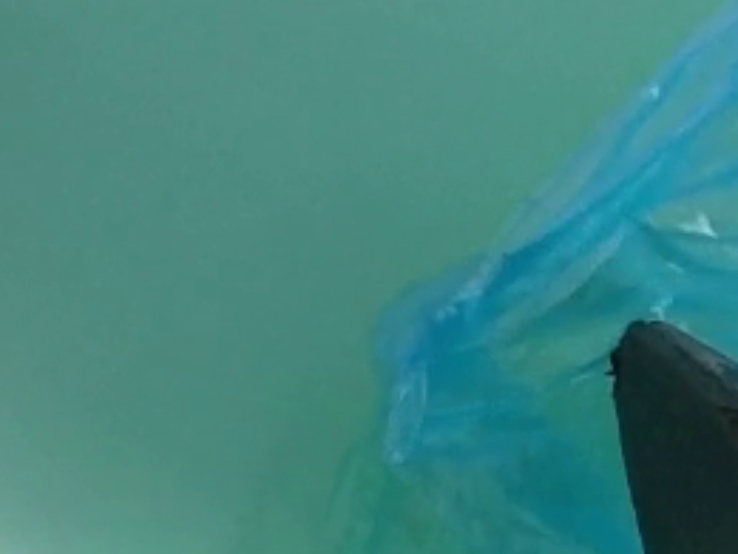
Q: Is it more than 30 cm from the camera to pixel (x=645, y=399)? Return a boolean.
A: False
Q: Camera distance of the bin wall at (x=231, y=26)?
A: Around 19.4 cm
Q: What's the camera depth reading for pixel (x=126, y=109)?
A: Around 19.8 cm
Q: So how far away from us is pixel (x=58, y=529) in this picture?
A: Around 20.1 cm
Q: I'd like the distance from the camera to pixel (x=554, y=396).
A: Around 15.5 cm
